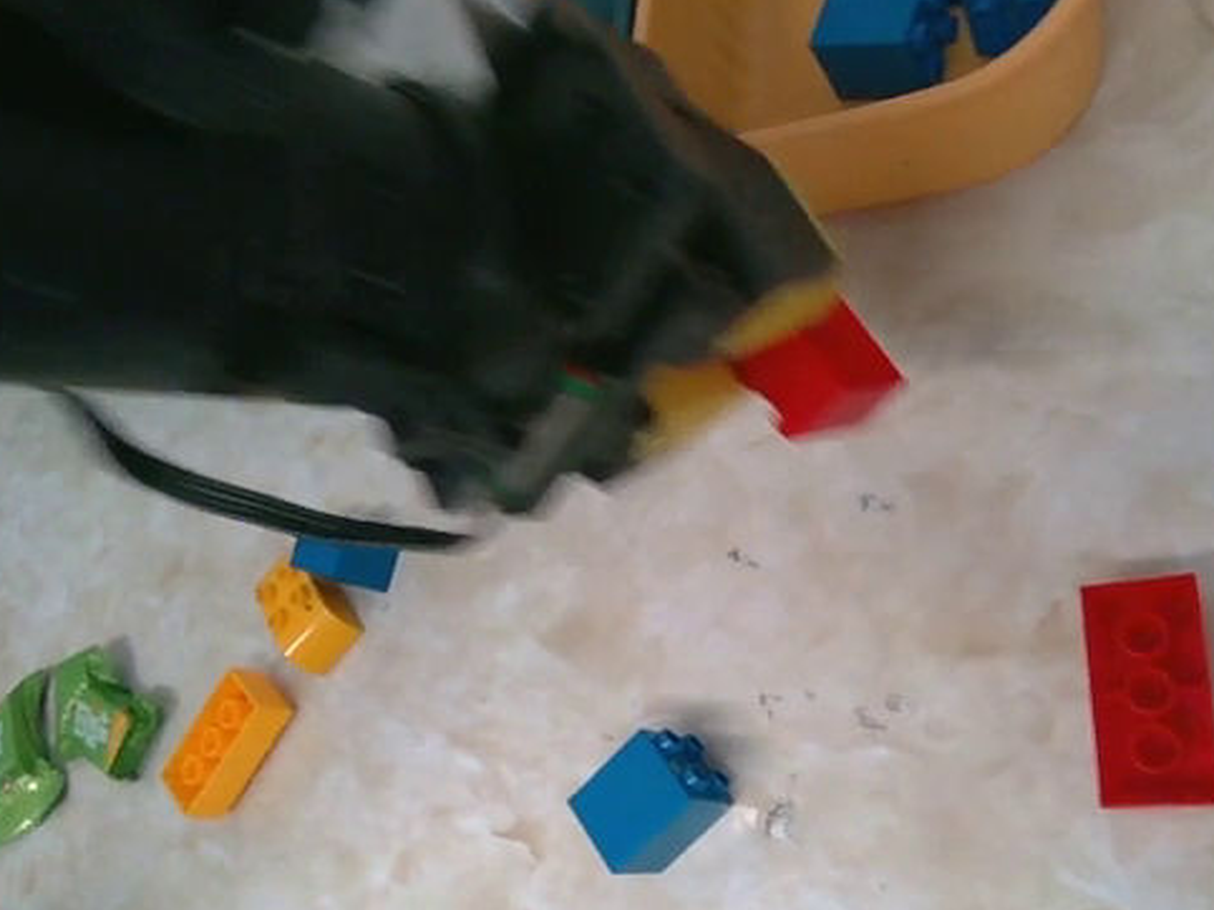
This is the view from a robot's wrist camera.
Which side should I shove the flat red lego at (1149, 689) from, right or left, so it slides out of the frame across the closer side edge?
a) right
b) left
b
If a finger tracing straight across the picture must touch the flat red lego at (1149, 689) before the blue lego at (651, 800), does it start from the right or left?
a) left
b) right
b
